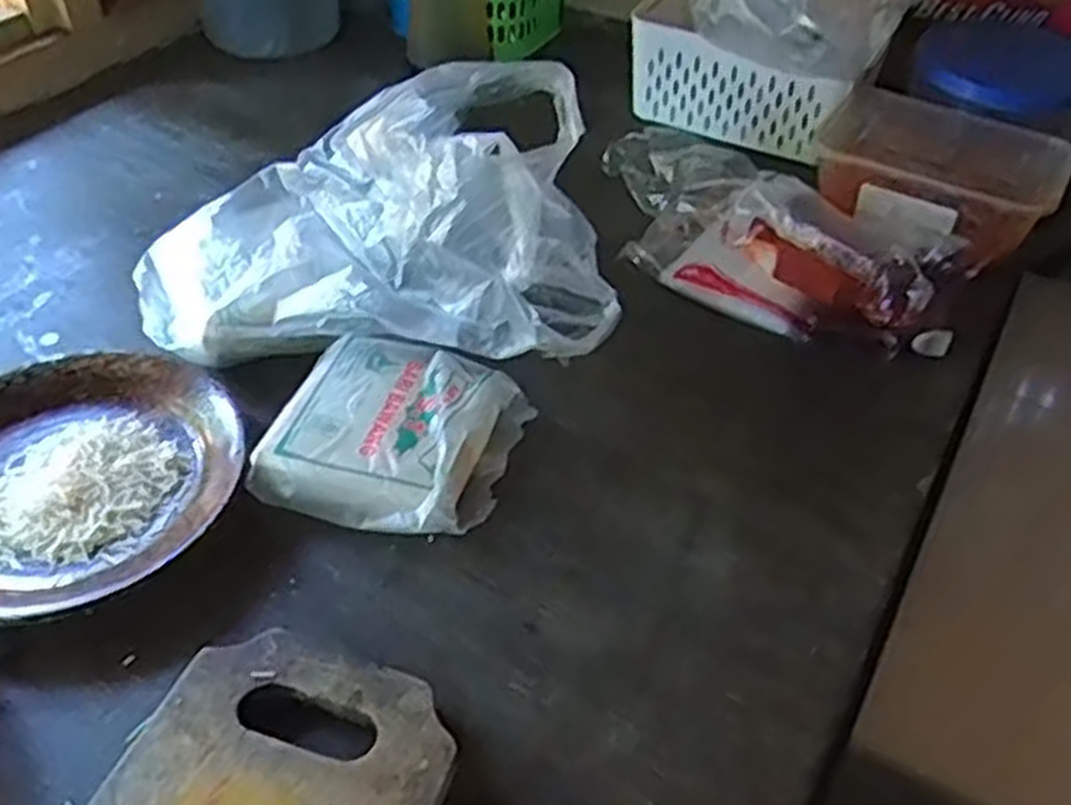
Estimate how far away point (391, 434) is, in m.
0.510
